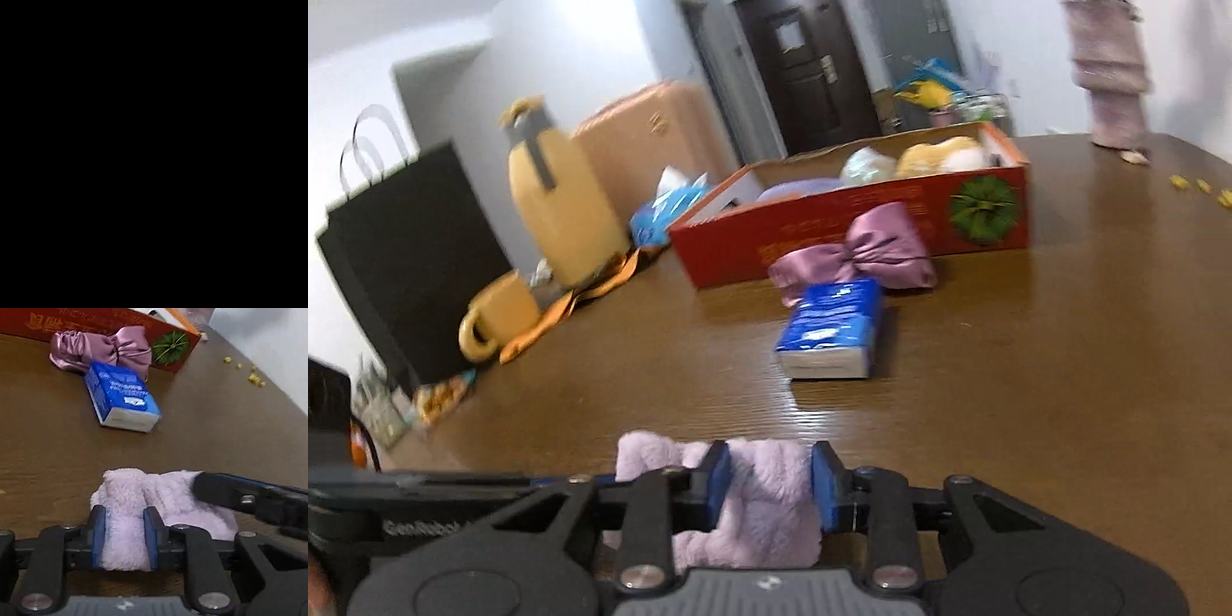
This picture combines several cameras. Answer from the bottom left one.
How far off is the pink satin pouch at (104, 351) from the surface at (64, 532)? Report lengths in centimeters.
24 centimeters
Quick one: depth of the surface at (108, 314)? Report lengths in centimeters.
32 centimeters
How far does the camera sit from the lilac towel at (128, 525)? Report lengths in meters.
0.14 meters
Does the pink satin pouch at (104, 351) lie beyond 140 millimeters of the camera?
Yep
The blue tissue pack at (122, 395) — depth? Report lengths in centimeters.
26 centimeters
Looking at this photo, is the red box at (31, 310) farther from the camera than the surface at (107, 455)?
Yep
